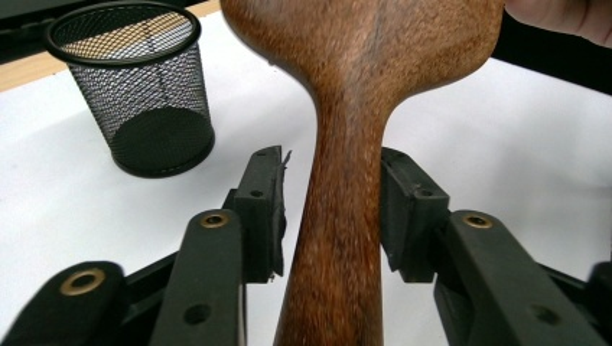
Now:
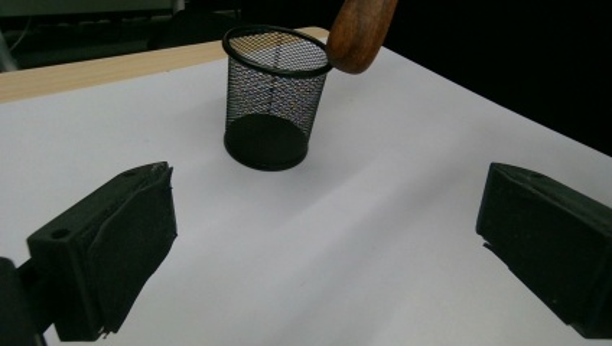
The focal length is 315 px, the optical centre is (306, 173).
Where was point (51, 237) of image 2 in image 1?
on the gripper
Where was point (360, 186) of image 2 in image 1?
hidden
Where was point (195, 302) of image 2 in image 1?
out of view
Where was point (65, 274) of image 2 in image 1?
on the gripper
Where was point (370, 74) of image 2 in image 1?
hidden
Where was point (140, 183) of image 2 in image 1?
on the gripper
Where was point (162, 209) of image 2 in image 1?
on the gripper
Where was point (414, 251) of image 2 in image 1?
hidden
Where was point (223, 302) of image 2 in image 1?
out of view
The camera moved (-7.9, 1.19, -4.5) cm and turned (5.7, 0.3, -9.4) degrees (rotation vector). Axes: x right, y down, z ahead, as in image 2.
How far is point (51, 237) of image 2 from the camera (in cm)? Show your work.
In image 1: it moves with the camera, so can't triangulate
Depth by eye ≈ 5.6 cm
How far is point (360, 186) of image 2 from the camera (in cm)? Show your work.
In image 1: hidden, so can't triangulate
Depth by eye ≈ 29.7 cm
